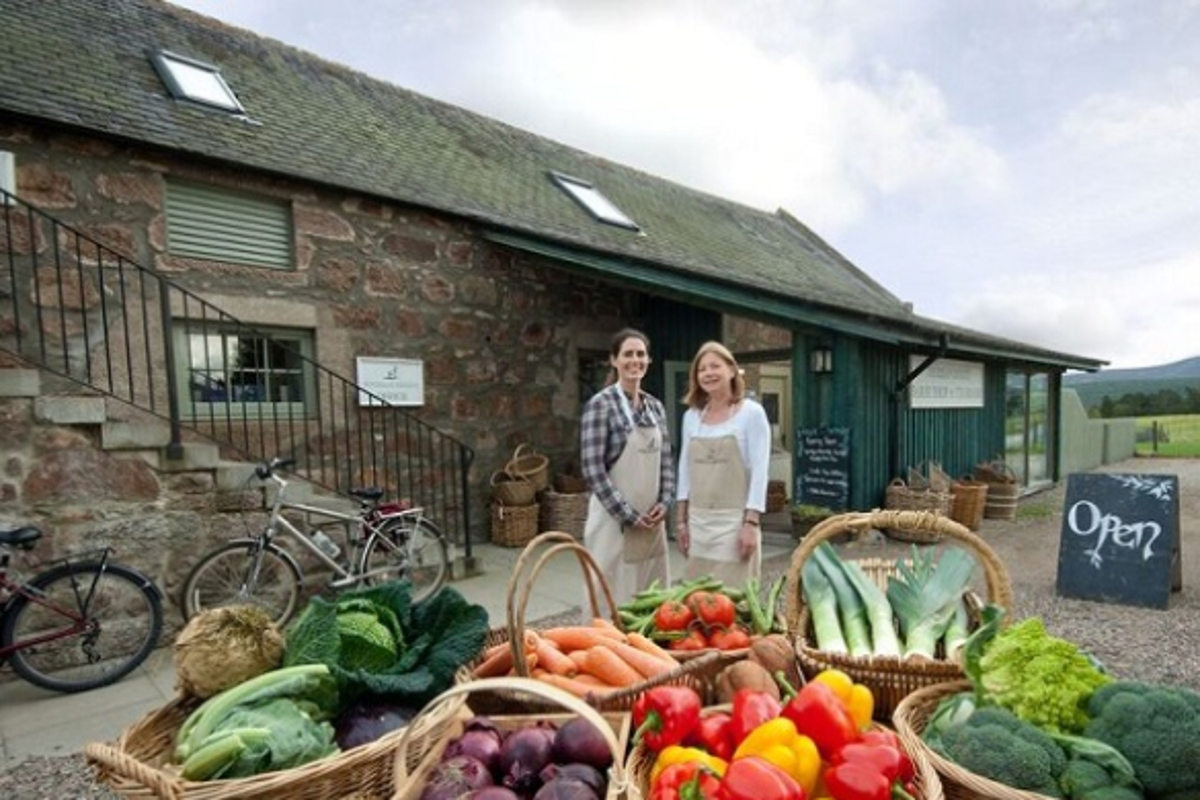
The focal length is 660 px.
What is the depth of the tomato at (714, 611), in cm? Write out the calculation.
Edge pixels: (688, 606), (735, 607)
Real size ≈ 14.0 cm
Size in pixels = √((735 - 688)² + (607 - 606)²) = 47 px
Distance = focal length × real size / size in pixels = 660 × 14.0 / 47 = 196.6 cm
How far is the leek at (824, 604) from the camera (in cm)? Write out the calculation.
Edge pixels: (810, 555), (836, 653)
Real size ≈ 27.3 cm
Size in pixels = √((836 - 810)² + (653 - 555)²) = 101 px
Distance = focal length × real size / size in pixels = 660 × 27.3 / 101 = 178.4 cm
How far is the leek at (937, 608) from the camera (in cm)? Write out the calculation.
Edge pixels: (931, 550), (932, 659)
Real size ≈ 29.6 cm
Size in pixels = √((932 - 931)² + (659 - 550)²) = 109 px
Distance = focal length × real size / size in pixels = 660 × 29.6 / 109 = 179.2 cm
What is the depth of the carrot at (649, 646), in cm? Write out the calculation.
Edge pixels: (626, 634), (678, 661)
Real size ≈ 15.8 cm
Size in pixels = √((678 - 626)² + (661 - 634)²) = 59 px
Distance = focal length × real size / size in pixels = 660 × 15.8 / 59 = 176.7 cm
